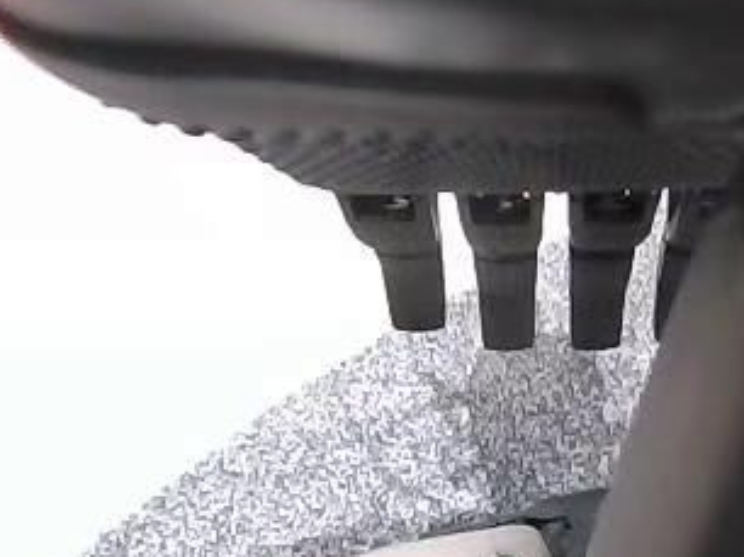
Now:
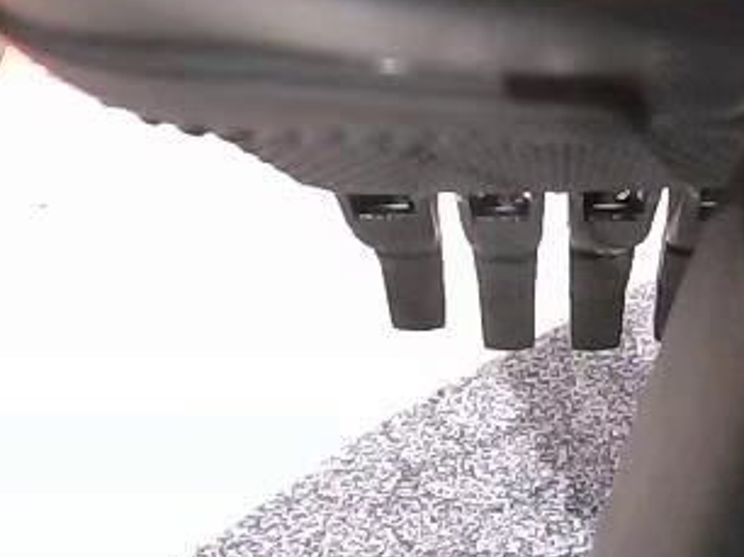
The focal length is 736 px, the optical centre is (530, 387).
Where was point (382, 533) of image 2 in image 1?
[291, 503]
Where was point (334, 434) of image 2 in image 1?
[237, 411]
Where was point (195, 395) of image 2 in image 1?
[92, 383]
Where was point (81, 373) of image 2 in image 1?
out of view
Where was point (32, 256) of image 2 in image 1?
out of view
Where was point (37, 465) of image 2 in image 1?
out of view
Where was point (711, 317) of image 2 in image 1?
on the gripper
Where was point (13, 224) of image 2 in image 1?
out of view
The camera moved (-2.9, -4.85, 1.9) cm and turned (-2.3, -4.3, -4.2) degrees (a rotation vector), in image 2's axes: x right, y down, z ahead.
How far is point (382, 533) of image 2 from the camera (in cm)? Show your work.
Same point in image 1: (291, 503)
Lens distortion: small
Corrected for the turn = (291, 503) rotated by (2.3, 4.3, 4.2) degrees = (345, 455)
Disparity in y = 455 - 533 = -78 px
Pixels from centre = 455 - 387 = 68 px
Depth = (focal length * move down - pixels from centre * move ahead) / disparity = (736 * (-4.85) - 68 * 1.9) / (-78) = (-3569.6 - 129.2) / (-78) = -3698.8 / (-78) = 47.4 cm
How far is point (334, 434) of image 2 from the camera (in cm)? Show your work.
Same point in image 1: (237, 411)
Lens distortion: small
Corrected for the turn = (237, 411) rotated by (2.3, 4.3, 4.2) degrees = (299, 362)
Disparity in y = 362 - 434 = -72 px
Pixels from centre = 362 - 387 = -25 px
Depth = (focal length * move down - pixels from centre * move ahead) / disparity = (736 * (-4.85) - (-25) * 1.9) / (-72) = (-3569.6 - (-47.5)) / (-72) = -3522.1 / (-72) = 48.9 cm
